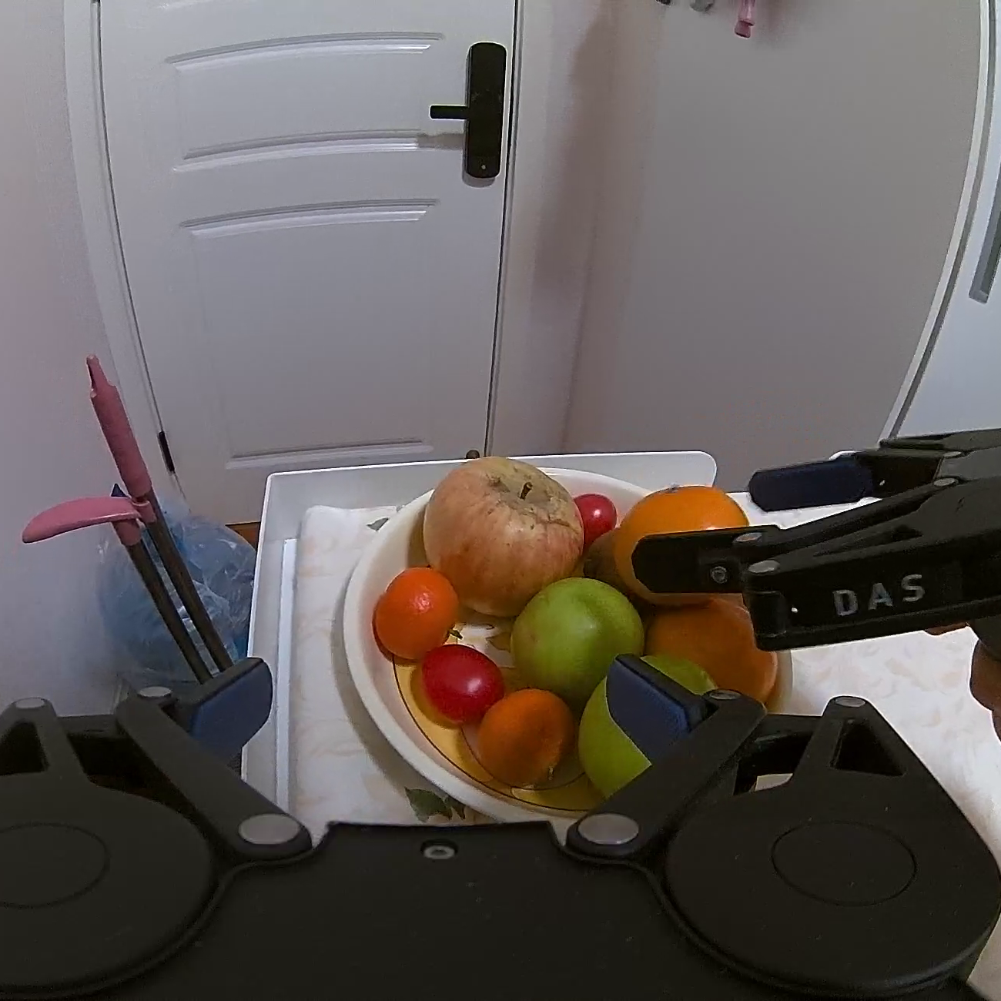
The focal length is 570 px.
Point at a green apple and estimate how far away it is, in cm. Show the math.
Position in the image: (577, 637)
Opposite edges: (527, 684), (620, 593)
Apparent span = sqrt((620 - 527)^2 + (684 - 593)^2) = 130 px
Physical span ≈ 5.0 cm
Depth = focal length * physical span / apparent span = 570 * 5.0 / 130 = 21.9 cm
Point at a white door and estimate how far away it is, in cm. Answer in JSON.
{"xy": [325, 255], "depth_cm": 100.0}
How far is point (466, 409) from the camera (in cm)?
129.8
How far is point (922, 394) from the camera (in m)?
0.415
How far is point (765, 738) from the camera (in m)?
0.082
